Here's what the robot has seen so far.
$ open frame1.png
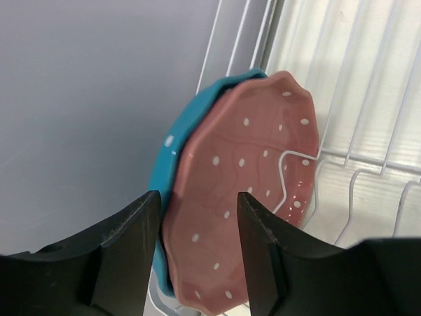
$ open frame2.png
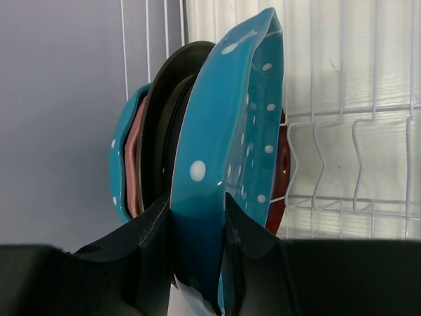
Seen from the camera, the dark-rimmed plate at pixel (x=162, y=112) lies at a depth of 19.9 centimeters.
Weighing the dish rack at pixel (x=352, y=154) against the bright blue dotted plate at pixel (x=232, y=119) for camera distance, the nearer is the bright blue dotted plate.
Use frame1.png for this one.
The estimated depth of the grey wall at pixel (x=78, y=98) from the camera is 21.0 centimeters.
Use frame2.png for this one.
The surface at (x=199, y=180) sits 10.7 centimeters from the camera.
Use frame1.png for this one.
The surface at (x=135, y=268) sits 10.1 centimeters from the camera.
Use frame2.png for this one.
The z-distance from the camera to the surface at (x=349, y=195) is 31.4 centimeters.
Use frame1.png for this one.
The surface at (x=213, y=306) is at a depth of 19.9 centimeters.
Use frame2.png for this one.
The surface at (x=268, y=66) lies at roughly 21.6 centimeters from the camera.
